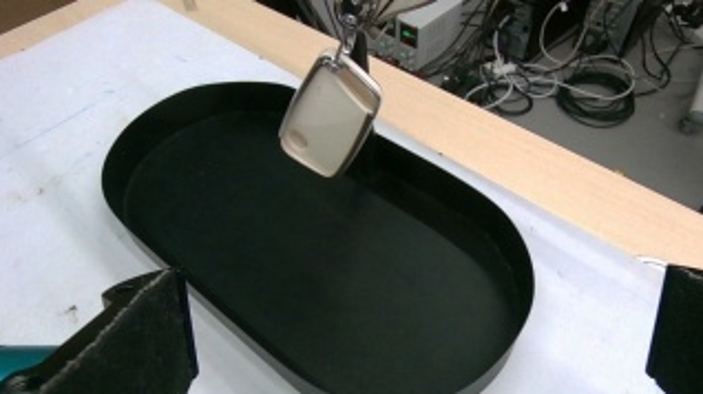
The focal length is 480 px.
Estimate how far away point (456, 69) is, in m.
1.412
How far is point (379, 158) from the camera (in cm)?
33.0
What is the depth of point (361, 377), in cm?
25.5
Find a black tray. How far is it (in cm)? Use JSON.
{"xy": [361, 271], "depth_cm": 29.3}
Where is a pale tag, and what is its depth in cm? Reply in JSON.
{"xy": [339, 96], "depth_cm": 21.8}
